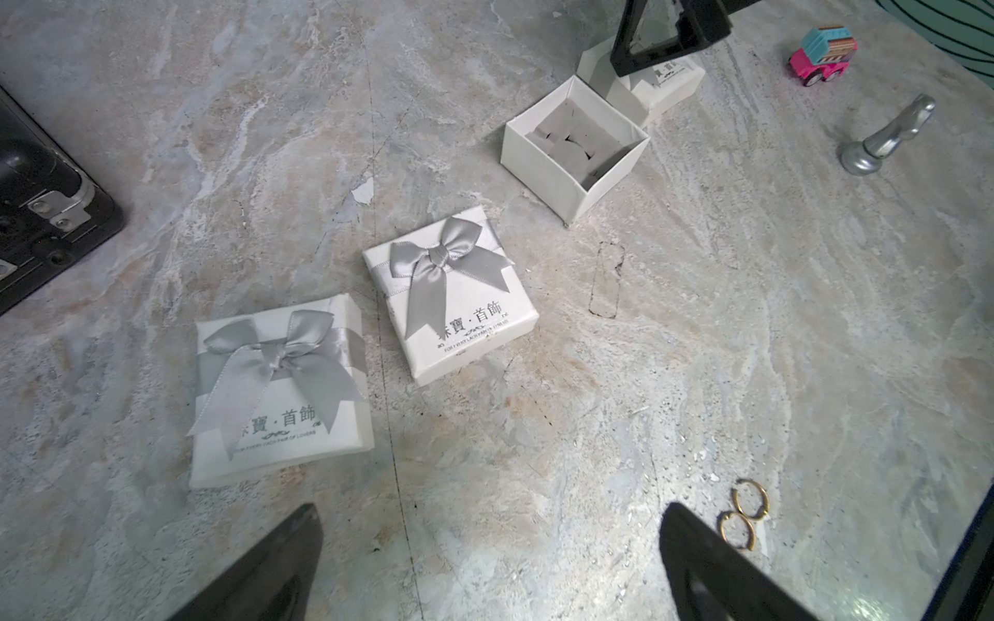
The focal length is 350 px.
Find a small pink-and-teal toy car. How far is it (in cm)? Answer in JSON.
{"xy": [830, 46], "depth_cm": 29.5}
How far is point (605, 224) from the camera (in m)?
0.257
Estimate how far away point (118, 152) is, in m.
0.242
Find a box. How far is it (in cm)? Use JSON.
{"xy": [571, 128], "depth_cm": 26.2}
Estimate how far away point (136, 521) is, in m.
0.177
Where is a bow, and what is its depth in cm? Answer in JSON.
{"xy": [298, 356], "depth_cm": 16.6}
